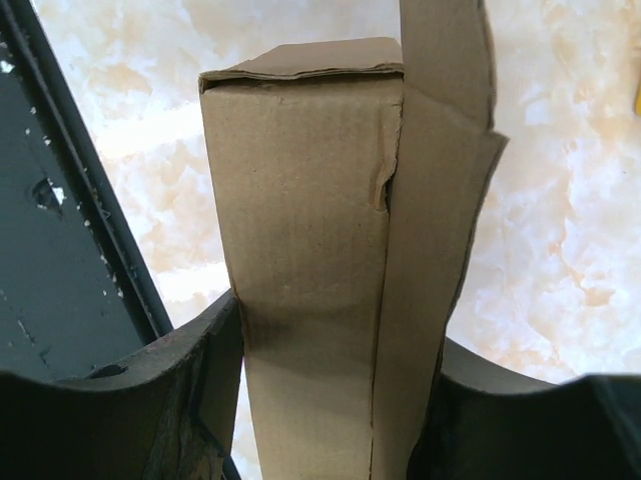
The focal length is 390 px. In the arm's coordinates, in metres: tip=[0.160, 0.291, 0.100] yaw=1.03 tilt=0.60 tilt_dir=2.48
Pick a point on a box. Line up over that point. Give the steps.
Box: pixel (346, 285)
Going straight down, the gripper lands at: (310, 296)
Error right in the image ≈ 0.008 m
Error up in the image ≈ 0.019 m
Image right, in the arm's axes = (cos(yaw), sin(yaw)) = (cos(1.03), sin(1.03)) = (0.515, 0.857)
Image up, in the arm's axes = (-sin(yaw), cos(yaw)) = (-0.857, 0.515)
Move = error right × image right + error up × image up = 0.008 × (0.515, 0.857) + 0.019 × (-0.857, 0.515) = (-0.012, 0.017) m
Goal = tip + move = (0.160, 0.291) + (-0.012, 0.017) = (0.148, 0.308) m
Distance to move = √((-0.012)² + 0.017²) = 0.021 m
Lined up already (within 0.02 m)? 0.021 ≥ 0.02, so no
